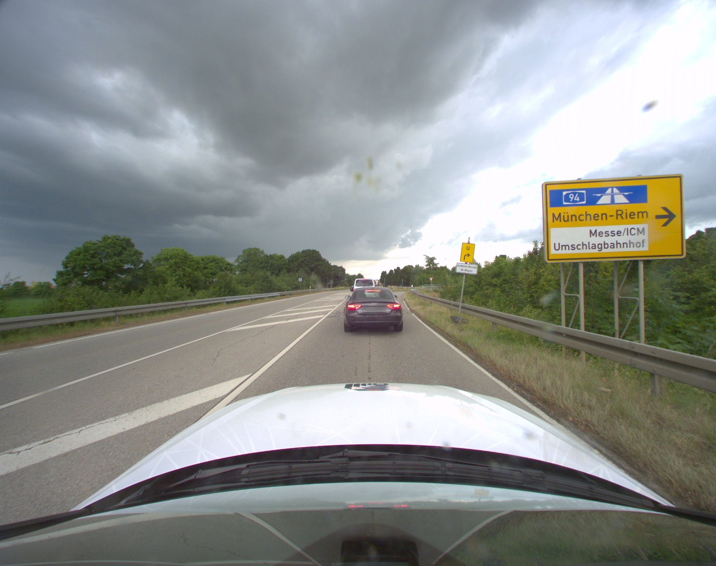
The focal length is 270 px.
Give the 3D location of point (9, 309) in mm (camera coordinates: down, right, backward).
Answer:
(974, -12499, -9480)

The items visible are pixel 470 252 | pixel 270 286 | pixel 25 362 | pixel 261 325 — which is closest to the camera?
pixel 25 362

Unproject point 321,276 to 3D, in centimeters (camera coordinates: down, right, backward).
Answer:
(-137, -1180, -7556)

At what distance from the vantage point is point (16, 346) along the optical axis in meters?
6.76

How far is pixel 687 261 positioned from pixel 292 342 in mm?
17293

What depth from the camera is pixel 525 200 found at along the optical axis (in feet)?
17.0

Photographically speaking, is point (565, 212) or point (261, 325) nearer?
point (565, 212)

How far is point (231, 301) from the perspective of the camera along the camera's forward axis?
62.1 feet

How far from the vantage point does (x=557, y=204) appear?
500cm

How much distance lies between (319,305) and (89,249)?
33.3 m

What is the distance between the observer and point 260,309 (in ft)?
53.1

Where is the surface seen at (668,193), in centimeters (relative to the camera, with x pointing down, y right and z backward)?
(-158, 556, -488)

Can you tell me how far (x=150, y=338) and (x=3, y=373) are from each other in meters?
2.96

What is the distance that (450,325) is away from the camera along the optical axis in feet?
25.8

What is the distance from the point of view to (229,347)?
655cm

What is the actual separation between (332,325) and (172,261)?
157 ft

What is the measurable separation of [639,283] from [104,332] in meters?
22.2

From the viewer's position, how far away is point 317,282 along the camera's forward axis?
63.5m

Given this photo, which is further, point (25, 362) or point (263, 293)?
point (263, 293)

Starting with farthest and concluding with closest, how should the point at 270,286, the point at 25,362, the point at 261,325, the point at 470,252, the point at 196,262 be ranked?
the point at 196,262 > the point at 270,286 > the point at 261,325 > the point at 470,252 > the point at 25,362

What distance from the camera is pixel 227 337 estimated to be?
772cm

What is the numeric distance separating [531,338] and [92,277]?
44.6 metres

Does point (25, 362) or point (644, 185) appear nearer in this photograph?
point (644, 185)
